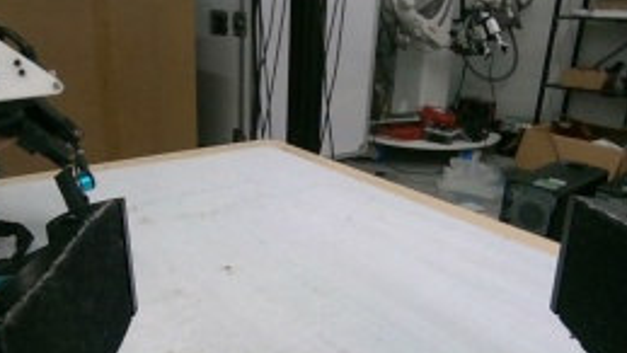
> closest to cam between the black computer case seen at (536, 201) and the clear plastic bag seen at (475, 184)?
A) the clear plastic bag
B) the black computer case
B
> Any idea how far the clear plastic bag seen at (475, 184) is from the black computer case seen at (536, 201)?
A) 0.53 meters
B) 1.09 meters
B
